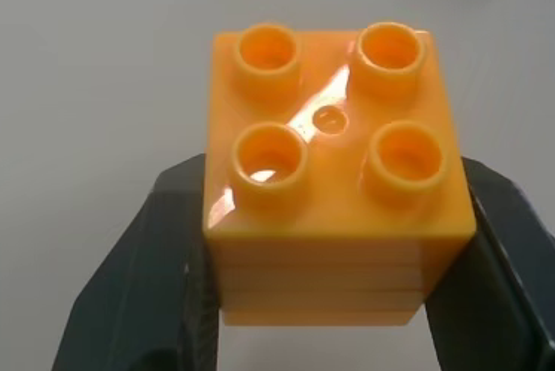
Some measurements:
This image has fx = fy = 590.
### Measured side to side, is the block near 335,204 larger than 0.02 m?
Yes.

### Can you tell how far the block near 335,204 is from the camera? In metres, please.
0.070 m.

